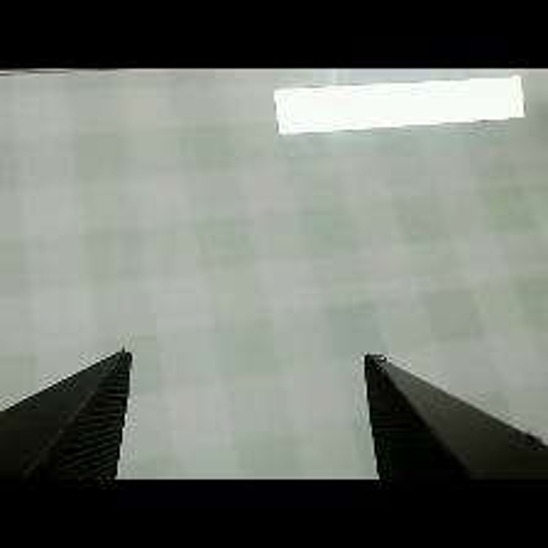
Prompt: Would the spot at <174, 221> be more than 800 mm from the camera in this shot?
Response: no

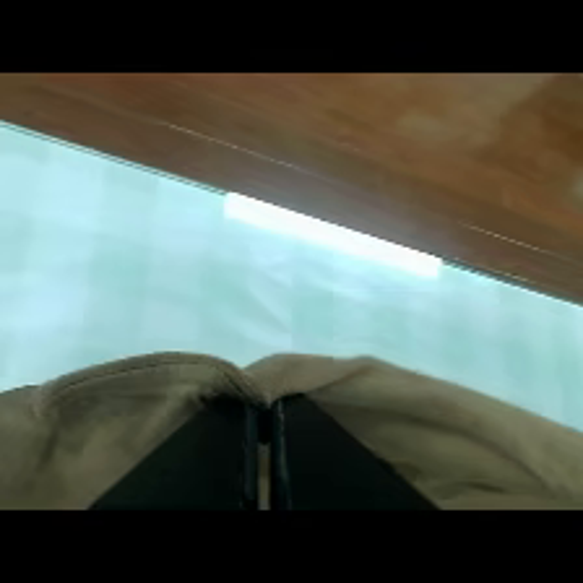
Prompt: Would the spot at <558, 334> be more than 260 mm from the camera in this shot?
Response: yes

